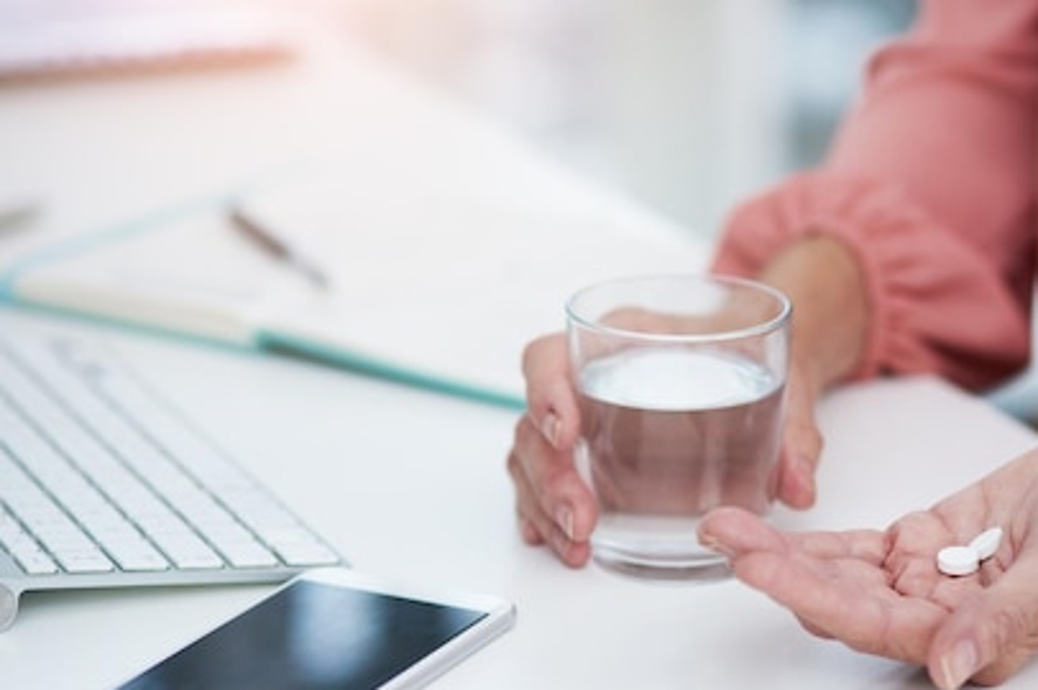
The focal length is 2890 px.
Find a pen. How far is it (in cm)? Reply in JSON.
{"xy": [277, 246], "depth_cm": 135.2}
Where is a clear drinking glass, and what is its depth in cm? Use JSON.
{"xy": [676, 412], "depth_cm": 99.6}
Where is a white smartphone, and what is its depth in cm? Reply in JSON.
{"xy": [287, 678], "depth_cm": 92.4}
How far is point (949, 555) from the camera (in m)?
0.97
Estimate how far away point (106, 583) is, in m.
0.99
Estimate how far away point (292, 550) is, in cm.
101.6
